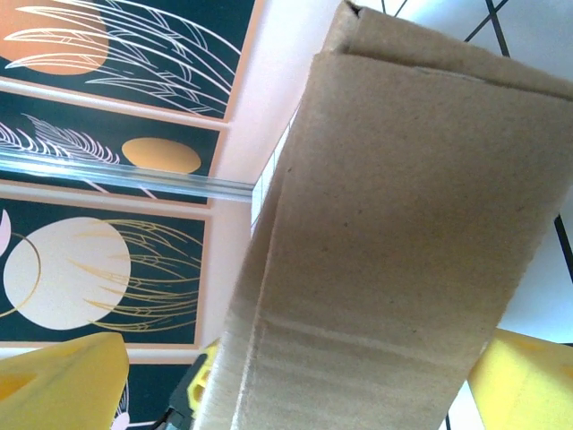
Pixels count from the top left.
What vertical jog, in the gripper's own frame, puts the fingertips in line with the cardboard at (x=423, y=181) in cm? up: 4.7
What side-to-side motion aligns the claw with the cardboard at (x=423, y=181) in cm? right: 2.5
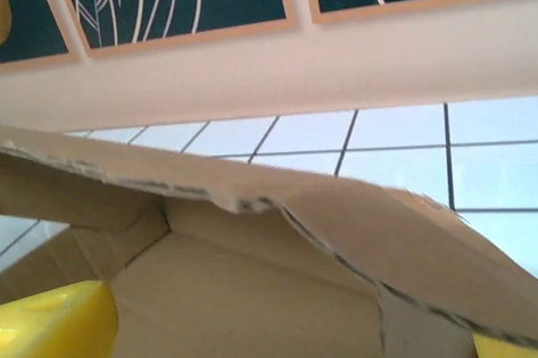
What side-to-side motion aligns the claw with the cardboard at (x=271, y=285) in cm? left: 1.0
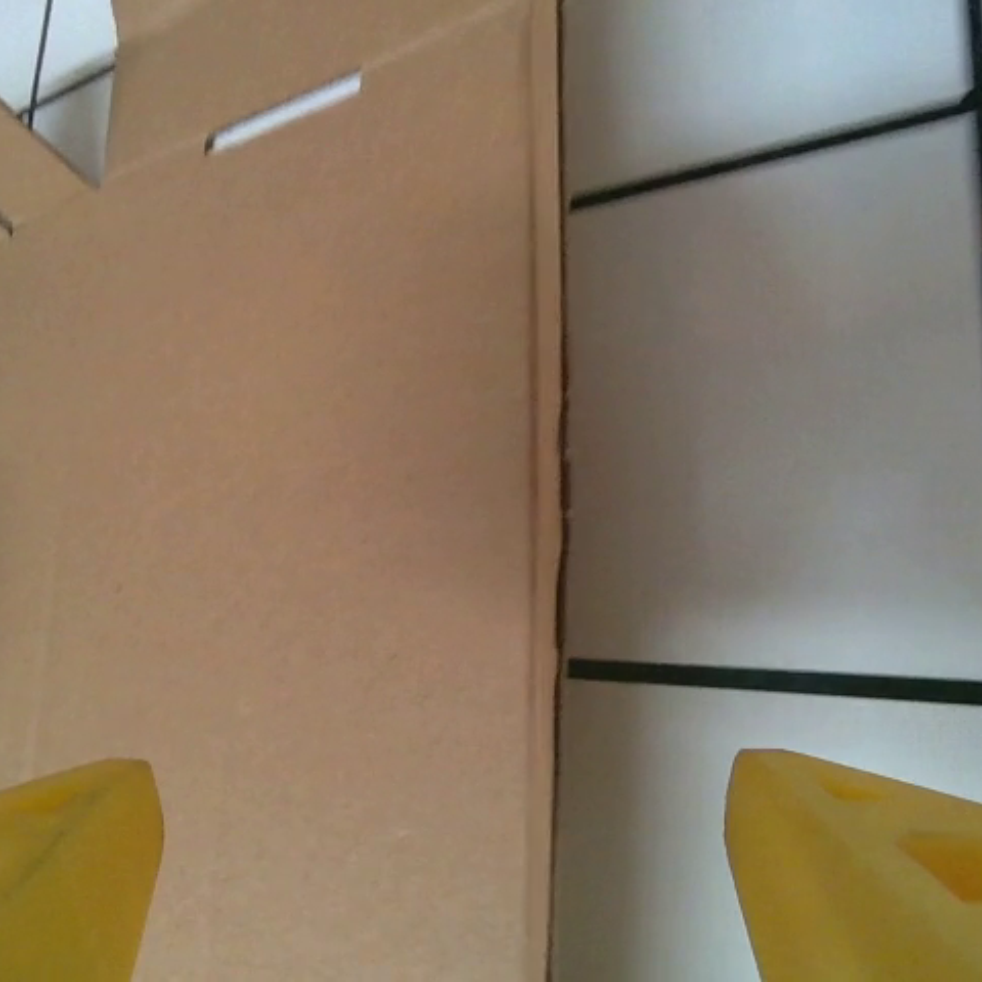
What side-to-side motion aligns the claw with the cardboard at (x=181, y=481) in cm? left: 7.1
